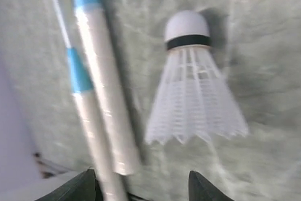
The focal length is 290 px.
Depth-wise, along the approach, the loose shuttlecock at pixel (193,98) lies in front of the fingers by 0.036 meters.
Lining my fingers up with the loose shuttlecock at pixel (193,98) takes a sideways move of 0.028 meters right.
